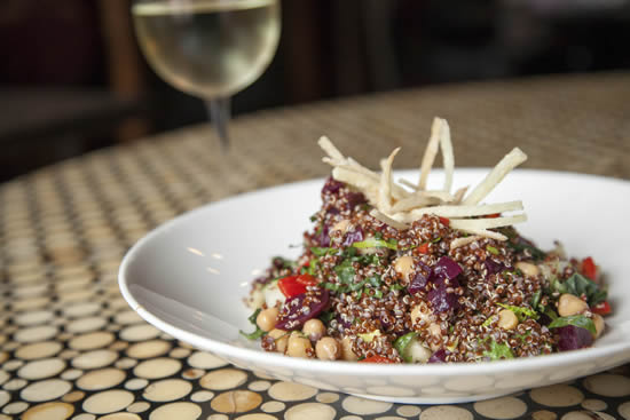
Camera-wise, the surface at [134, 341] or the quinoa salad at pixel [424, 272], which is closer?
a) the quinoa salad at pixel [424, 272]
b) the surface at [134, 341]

a)

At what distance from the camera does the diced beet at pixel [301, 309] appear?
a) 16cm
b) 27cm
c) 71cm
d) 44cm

d)

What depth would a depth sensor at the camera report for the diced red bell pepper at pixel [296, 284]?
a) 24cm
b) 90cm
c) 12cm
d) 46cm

d)

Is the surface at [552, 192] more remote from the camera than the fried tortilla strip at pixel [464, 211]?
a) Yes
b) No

a)

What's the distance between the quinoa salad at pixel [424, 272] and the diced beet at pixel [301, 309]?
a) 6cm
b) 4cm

a)

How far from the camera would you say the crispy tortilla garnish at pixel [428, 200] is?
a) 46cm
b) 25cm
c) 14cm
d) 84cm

a)

